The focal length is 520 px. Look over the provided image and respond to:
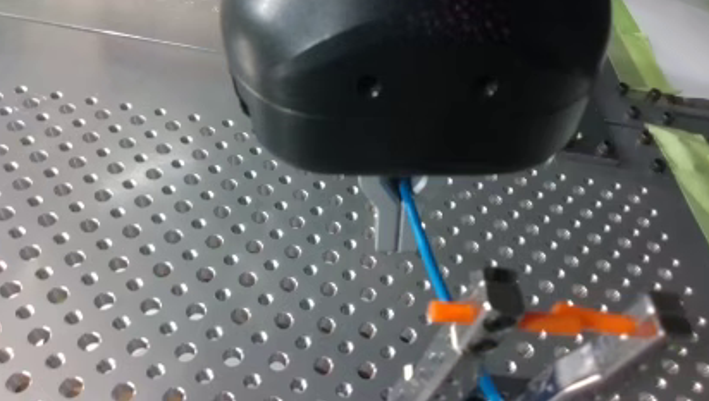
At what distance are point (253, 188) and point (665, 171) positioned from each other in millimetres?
291

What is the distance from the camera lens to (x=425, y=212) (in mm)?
307

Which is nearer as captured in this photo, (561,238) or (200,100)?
(561,238)

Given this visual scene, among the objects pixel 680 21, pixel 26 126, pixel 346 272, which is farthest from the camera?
pixel 680 21

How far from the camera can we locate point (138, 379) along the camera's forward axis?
217mm

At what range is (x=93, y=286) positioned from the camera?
0.240 m

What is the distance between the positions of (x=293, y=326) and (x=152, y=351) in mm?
62

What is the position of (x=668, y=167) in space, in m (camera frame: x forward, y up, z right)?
(0.379, 0.024, 0.227)

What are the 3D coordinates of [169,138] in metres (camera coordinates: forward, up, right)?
(0.308, 0.036, -0.108)

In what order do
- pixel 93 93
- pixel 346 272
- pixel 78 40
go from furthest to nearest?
1. pixel 78 40
2. pixel 93 93
3. pixel 346 272

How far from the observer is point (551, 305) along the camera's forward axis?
280 millimetres

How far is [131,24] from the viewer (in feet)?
1.217

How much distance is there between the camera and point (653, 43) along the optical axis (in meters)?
0.501

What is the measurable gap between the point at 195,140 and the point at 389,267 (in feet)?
0.452

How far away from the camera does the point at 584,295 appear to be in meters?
0.290

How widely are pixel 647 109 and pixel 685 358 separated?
0.228 metres

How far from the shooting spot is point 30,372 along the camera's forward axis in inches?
8.30

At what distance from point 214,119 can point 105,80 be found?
73 mm

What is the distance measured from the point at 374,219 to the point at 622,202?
0.566ft

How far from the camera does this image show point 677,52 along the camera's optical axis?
499mm

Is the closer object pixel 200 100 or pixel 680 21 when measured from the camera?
pixel 200 100

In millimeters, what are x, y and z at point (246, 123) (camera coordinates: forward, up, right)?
(329, 48, -67)

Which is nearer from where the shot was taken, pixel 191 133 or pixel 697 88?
pixel 191 133
